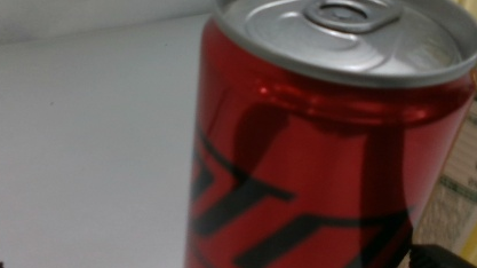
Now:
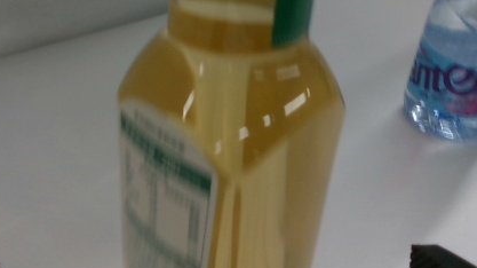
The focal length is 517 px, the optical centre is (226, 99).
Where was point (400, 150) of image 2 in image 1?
out of view
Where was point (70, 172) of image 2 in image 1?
hidden
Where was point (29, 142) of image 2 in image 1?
hidden
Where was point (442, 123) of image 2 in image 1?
out of view
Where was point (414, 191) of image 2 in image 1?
out of view
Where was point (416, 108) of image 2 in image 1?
out of view
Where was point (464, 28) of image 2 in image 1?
out of view
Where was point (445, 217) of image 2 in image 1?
out of view
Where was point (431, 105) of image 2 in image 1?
out of view
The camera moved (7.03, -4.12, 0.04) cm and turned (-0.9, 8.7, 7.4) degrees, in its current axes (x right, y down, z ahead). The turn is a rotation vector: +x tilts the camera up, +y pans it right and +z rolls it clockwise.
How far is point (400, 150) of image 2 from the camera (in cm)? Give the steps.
Same point in image 1: out of view, so can't triangulate
Depth by eye ≈ 31.0 cm
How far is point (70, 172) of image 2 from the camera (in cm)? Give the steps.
Same point in image 1: hidden, so can't triangulate
Depth by eye ≈ 27.9 cm
